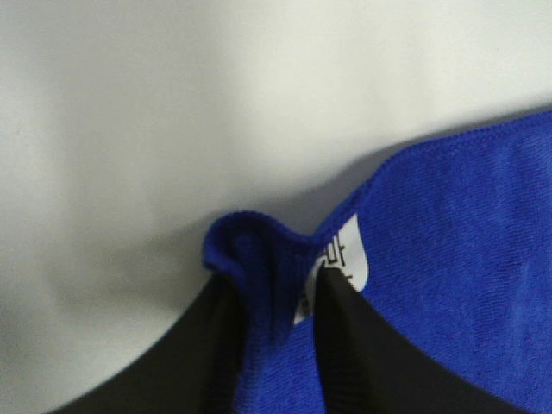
Along the camera's viewing axis, the tag @ (x=338, y=263) is 12.1 cm out.
The camera sees the spot at pixel (x=314, y=341) at a depth of 11.9 cm.
Of the spot at pixel (x=467, y=122) and the spot at pixel (x=122, y=246), the one in front from the camera's view is the spot at pixel (x=122, y=246).
In this image, the depth of the spot at pixel (x=355, y=17) is roughly 11.6 cm.
From the lens, the cloth @ (x=448, y=260) is about 14.0 cm away.
From the lens, the spot at pixel (x=185, y=285) is about 11.3 cm away.
